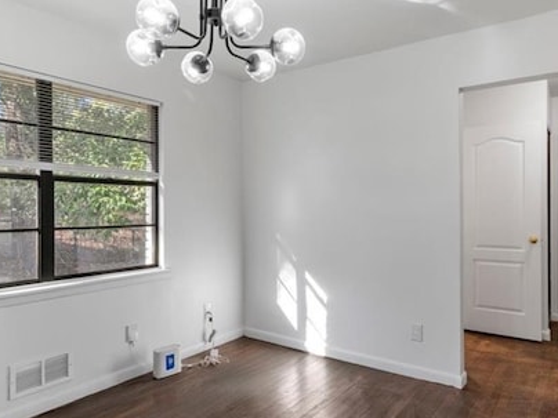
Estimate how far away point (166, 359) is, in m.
3.535
